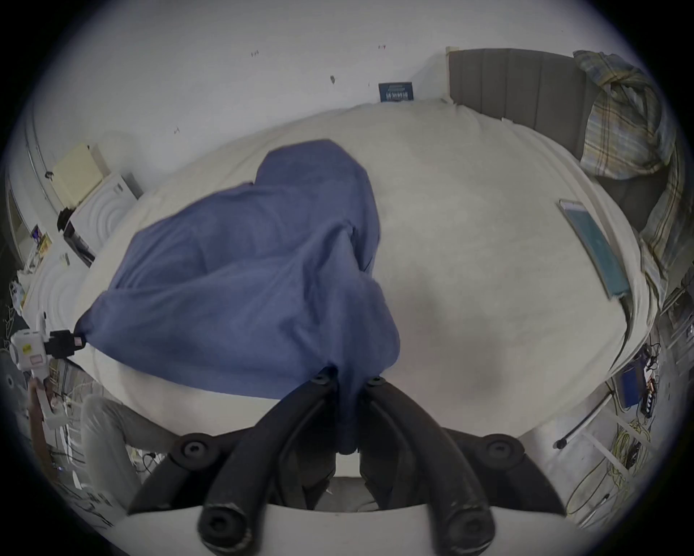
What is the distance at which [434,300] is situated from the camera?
0.506 ft

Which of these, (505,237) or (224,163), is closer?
(505,237)

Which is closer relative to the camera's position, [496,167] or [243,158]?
[496,167]

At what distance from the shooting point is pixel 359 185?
230 millimetres

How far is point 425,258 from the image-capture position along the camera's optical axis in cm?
17.8

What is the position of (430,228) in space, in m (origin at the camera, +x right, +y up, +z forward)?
(0.086, 0.051, 0.197)

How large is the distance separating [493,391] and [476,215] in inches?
7.13

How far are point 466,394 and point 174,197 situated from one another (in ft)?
2.609

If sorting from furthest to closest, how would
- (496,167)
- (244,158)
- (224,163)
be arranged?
(224,163) → (244,158) → (496,167)

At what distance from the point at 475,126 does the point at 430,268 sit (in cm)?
49.3

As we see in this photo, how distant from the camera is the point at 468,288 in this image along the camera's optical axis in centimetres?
15.4

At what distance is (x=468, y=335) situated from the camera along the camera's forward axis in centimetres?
13.3

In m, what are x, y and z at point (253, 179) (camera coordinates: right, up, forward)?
(-0.189, 0.199, 0.358)

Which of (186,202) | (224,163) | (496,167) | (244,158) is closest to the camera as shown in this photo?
(496,167)

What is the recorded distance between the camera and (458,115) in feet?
1.454

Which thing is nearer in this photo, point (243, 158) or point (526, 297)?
point (526, 297)

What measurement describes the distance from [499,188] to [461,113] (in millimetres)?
499

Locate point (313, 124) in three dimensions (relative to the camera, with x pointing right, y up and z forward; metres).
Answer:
(-0.117, 0.546, 0.593)

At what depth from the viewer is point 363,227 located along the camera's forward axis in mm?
201

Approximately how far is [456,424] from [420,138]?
1.503 feet

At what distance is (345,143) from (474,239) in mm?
343

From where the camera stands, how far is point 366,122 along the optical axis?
482mm

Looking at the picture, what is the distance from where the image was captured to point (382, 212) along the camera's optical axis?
22.3 cm
